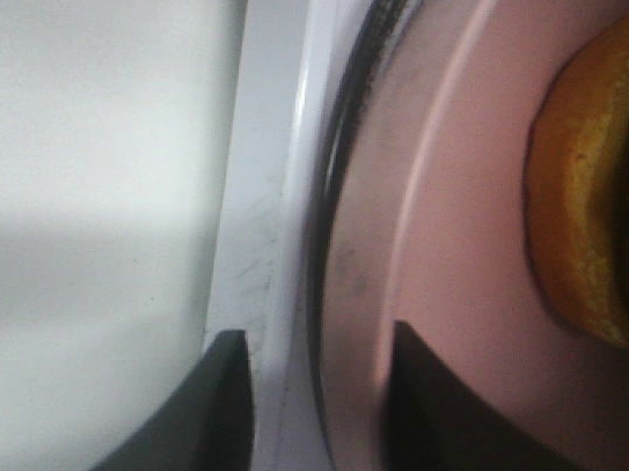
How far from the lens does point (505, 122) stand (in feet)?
0.537

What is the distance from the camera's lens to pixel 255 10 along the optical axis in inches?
5.80

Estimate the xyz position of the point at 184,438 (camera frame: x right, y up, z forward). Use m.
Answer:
(-0.018, -0.028, 0.081)

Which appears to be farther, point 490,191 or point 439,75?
point 490,191

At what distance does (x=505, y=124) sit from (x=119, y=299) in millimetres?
118

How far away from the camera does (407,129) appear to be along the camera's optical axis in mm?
103

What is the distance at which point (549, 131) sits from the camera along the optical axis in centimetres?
16.3

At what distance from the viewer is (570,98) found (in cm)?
16.2

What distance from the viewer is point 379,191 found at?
0.346 ft

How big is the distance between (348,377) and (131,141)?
8.9cm

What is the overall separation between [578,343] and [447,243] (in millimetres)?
66

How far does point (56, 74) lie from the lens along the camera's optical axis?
0.141 meters

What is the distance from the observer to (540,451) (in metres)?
0.080

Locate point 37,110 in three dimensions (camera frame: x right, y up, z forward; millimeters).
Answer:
(-68, 31, 140)

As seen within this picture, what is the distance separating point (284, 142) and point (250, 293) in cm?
3.6

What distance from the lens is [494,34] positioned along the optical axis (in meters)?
0.154

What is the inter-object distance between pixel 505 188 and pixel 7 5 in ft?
0.448

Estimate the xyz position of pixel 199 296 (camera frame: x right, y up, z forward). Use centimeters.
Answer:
(-3.5, -1.9, 17.7)

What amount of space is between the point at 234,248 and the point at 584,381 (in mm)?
128

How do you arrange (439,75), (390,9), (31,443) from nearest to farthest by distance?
(439,75) < (390,9) < (31,443)

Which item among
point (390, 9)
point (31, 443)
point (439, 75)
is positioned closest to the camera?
point (439, 75)

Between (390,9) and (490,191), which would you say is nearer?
(390,9)

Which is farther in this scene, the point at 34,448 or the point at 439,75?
the point at 34,448
